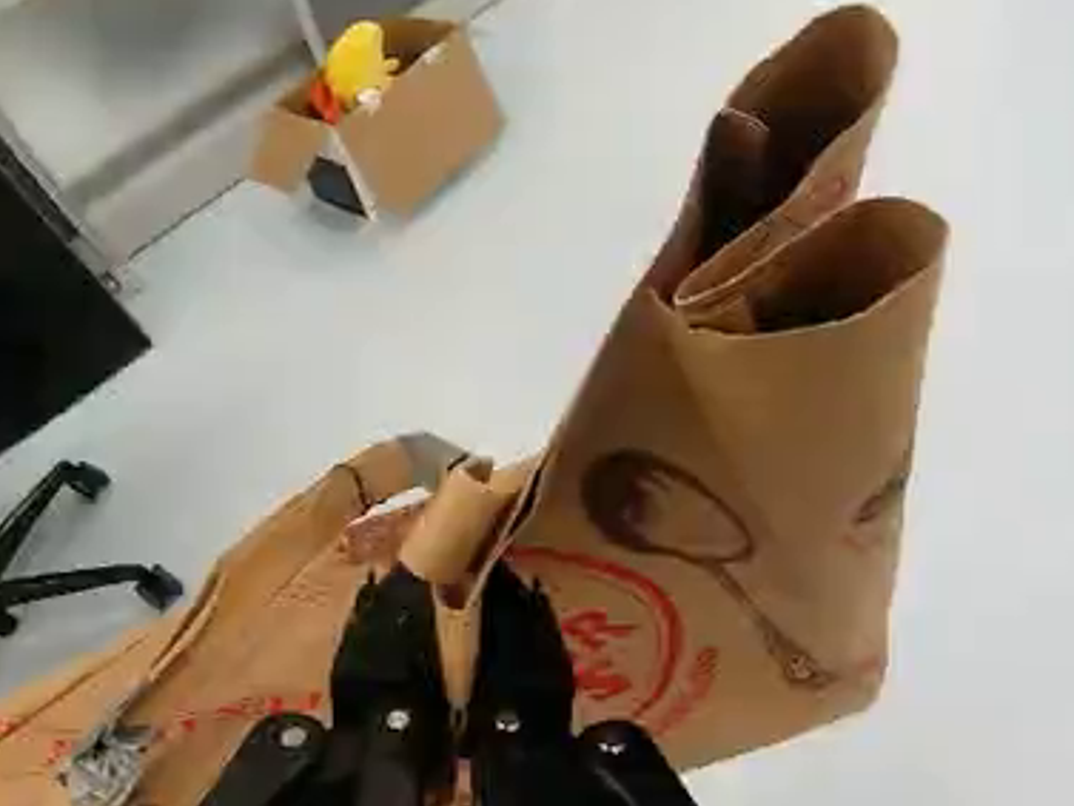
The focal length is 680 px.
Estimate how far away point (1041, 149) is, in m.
1.240
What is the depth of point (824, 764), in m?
0.806
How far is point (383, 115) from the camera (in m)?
1.532
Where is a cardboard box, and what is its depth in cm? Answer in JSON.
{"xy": [397, 152], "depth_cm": 160.1}
